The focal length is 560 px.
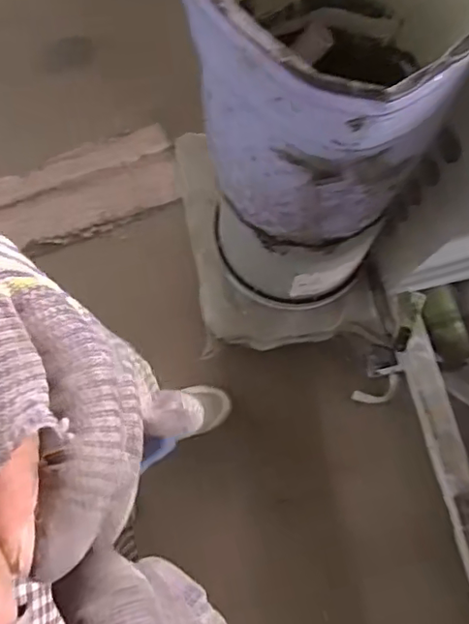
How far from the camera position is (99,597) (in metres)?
0.14

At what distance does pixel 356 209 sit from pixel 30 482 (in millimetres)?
596

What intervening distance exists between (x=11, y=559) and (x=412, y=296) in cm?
113.9

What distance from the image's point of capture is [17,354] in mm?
129

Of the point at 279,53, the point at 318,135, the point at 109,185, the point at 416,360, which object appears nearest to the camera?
the point at 279,53

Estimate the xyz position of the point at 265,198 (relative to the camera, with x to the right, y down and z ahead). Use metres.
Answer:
(0.038, -0.139, 0.662)

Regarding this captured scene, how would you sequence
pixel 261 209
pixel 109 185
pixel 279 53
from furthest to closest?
pixel 109 185
pixel 261 209
pixel 279 53

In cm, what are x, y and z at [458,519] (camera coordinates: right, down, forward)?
(41.7, 37.8, 110.7)

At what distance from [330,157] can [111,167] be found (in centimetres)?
98.5

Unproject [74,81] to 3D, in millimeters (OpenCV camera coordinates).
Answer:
(-506, -730, 1683)

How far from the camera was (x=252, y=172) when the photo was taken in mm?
637

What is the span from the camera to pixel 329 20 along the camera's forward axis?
69.9 cm

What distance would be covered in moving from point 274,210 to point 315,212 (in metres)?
0.05

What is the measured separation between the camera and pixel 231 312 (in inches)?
46.20

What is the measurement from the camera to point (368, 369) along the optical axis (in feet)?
4.21

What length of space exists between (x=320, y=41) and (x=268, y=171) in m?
0.26

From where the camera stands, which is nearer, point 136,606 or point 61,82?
point 136,606

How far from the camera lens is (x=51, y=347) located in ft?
0.47

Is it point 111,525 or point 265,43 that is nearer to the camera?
point 111,525

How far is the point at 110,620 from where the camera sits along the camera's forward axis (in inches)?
5.46

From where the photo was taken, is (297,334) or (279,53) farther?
(297,334)

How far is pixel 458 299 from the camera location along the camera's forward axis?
1.24 meters

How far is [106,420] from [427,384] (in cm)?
107.4
